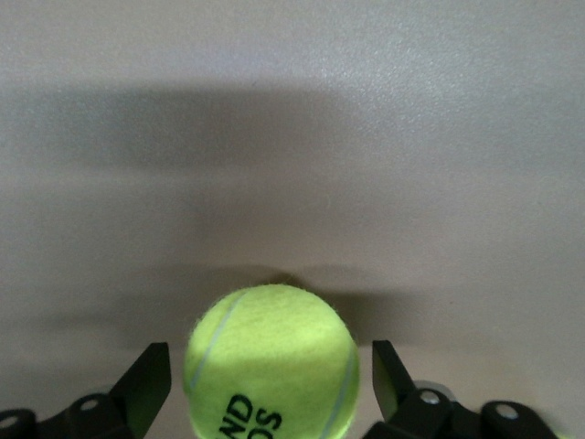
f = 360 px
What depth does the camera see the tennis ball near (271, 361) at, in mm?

It's about 114 mm away.

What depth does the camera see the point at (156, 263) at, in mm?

It's about 157 mm away.

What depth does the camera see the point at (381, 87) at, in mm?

It's about 133 mm away.

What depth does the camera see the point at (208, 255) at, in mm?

It's about 156 mm away.

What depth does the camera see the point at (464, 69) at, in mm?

It's about 131 mm away.

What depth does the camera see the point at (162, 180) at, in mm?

It's about 145 mm away.

